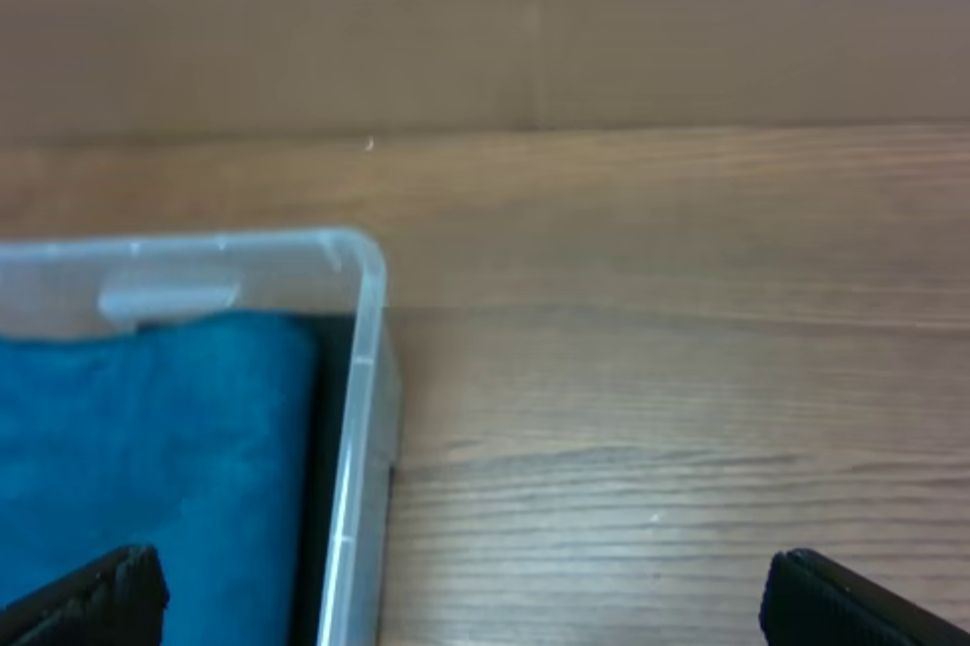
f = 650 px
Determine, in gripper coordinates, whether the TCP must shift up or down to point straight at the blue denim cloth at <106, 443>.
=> down
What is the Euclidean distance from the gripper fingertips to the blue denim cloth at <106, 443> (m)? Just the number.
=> 0.279
